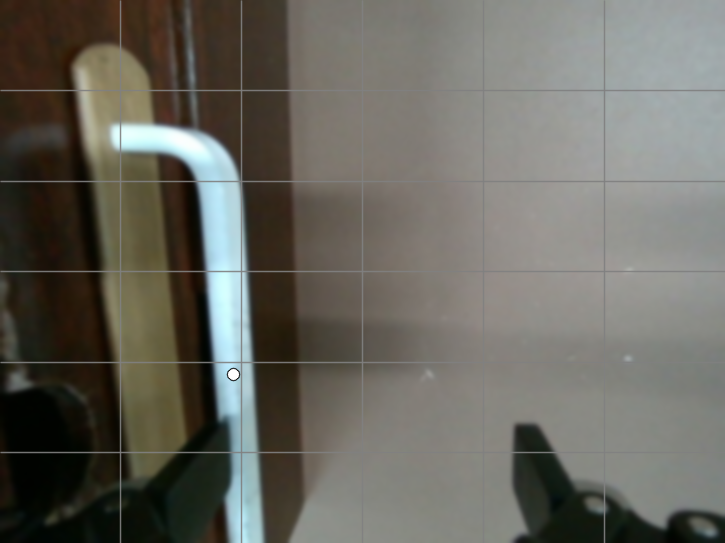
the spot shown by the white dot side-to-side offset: 0.041 m to the left
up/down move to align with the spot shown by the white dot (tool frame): 0.031 m up
